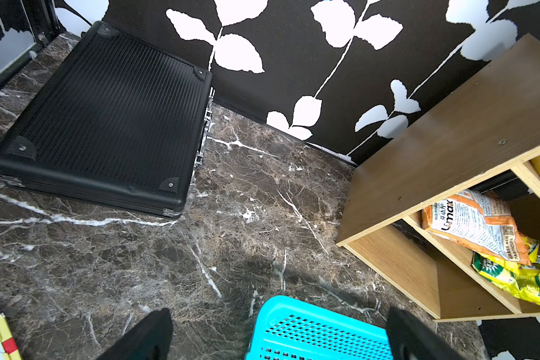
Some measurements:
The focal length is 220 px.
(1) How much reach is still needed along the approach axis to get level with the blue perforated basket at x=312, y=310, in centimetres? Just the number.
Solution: 12
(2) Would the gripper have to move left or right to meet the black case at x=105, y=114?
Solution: left
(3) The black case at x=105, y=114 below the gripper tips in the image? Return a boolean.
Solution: False
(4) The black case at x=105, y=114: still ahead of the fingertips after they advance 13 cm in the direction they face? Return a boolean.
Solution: True
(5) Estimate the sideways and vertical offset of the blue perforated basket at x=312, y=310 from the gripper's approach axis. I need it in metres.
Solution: 0.04 right, then 0.15 down
